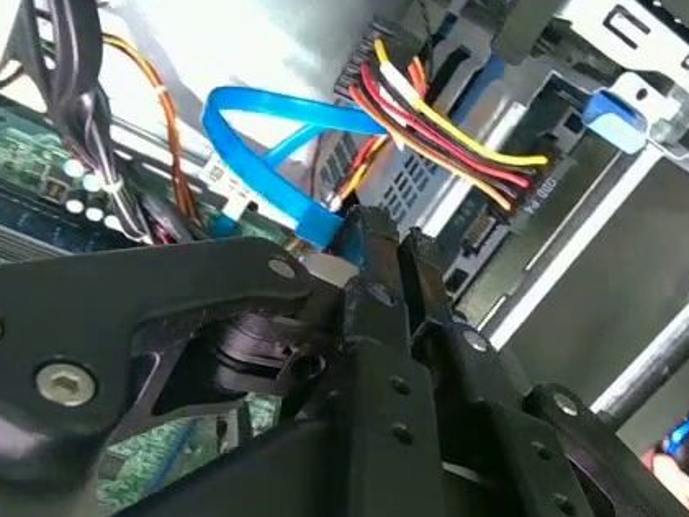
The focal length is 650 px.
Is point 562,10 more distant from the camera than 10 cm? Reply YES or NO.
YES.

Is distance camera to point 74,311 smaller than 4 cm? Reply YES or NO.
NO.

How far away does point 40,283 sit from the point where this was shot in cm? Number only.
8.0

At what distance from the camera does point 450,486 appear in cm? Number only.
8.6

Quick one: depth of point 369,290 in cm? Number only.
11.8

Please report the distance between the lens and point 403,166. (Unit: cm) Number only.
22.8

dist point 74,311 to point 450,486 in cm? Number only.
5.3

